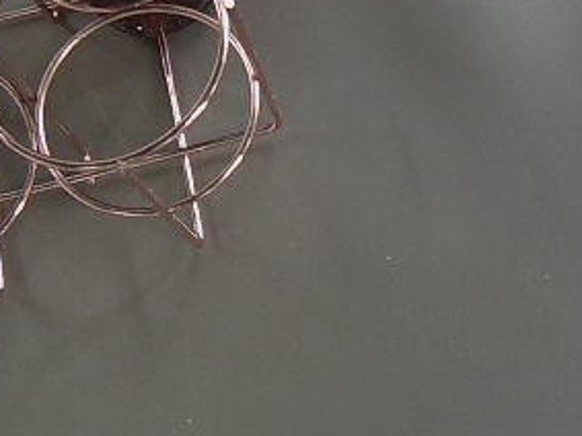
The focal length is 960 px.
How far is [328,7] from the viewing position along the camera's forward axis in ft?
1.411

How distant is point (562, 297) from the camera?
1.269 feet

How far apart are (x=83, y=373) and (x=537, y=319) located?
18.8 centimetres

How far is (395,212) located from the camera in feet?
1.325

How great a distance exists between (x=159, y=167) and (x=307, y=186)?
0.215 feet

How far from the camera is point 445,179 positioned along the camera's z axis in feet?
1.327

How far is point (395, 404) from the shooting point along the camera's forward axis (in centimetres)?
38.5

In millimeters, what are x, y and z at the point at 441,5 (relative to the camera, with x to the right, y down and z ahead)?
(68, -96, 423)

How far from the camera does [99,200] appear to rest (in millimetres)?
422

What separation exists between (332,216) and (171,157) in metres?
0.075

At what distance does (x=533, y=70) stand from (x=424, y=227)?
0.085 metres

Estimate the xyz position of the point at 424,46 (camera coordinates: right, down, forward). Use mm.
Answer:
(59, -76, 420)

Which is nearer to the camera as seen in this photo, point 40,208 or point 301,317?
point 301,317

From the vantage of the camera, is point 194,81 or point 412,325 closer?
point 412,325

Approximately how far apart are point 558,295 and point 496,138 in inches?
2.79

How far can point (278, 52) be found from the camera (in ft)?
1.404

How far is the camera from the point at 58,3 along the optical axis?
1.388 ft

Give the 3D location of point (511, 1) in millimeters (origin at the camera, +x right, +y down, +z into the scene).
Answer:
(99, -97, 420)

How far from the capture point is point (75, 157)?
0.426 metres

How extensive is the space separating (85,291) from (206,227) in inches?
2.26
